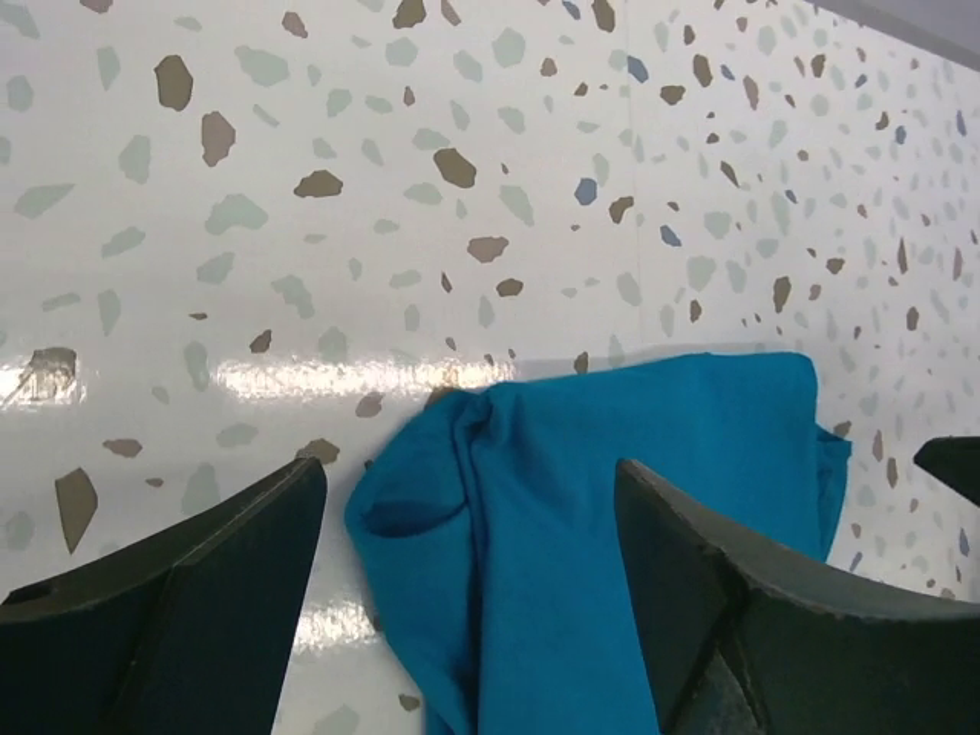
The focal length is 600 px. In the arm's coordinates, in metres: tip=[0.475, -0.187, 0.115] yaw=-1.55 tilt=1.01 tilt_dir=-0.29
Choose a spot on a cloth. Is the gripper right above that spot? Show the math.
Cloth: at (481, 521)
Spot straight below the gripper: (365, 454)
Gap right in the picture ≈ 0.041 m
Gap up in the picture ≈ -0.026 m
Picture right, in the arm's axes = (cos(yaw), sin(yaw)) = (cos(-1.55), sin(-1.55)) = (0.021, -1.000)
Picture up, in the arm's axes = (-sin(yaw), cos(yaw)) = (1.000, 0.021)
Move = gap right × picture right + gap up × picture up = 0.041 × (0.021, -1.000) + (-0.026) × (1.000, 0.021) = (-0.025, -0.042) m
Target = tip + move = (0.475, -0.187) + (-0.025, -0.042) = (0.450, -0.229) m
Distance to move = √((-0.025)² + (-0.042)²) = 0.049 m
Lined up (within 0.02 m)? 0.049 ≥ 0.02, so no
